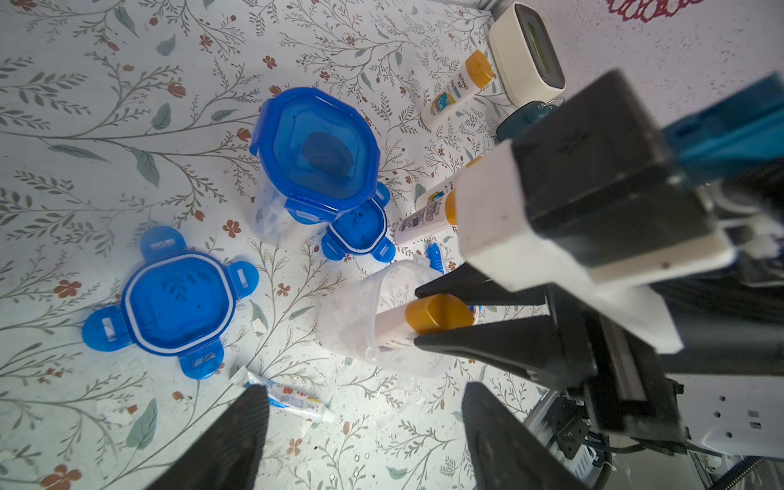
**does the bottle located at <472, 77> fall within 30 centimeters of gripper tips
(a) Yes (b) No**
(b)

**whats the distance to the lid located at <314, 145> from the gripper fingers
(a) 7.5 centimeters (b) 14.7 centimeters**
(b)

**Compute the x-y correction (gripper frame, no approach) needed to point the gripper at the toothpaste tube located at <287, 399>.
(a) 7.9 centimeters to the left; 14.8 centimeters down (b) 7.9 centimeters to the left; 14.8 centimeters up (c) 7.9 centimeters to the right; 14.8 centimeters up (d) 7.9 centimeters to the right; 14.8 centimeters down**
(a)

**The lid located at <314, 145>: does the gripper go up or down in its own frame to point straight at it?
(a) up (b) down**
(a)

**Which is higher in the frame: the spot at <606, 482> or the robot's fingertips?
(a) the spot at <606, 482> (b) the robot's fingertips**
(b)

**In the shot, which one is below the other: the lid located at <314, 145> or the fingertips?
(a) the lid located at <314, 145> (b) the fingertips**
(b)

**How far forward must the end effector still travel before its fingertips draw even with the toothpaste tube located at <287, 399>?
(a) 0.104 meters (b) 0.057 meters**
(a)

